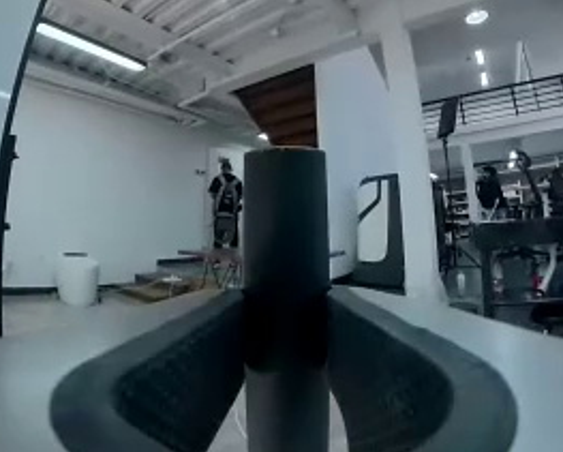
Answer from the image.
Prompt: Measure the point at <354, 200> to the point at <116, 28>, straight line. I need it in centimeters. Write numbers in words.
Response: three hundred seven centimetres

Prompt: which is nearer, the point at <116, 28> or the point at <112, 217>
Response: the point at <116, 28>

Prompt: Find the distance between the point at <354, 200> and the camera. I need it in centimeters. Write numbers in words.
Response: three hundred forty-four centimetres

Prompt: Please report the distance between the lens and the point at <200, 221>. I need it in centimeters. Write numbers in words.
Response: five hundred twenty-eight centimetres

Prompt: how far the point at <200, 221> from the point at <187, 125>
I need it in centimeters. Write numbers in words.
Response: one hundred fifty-nine centimetres

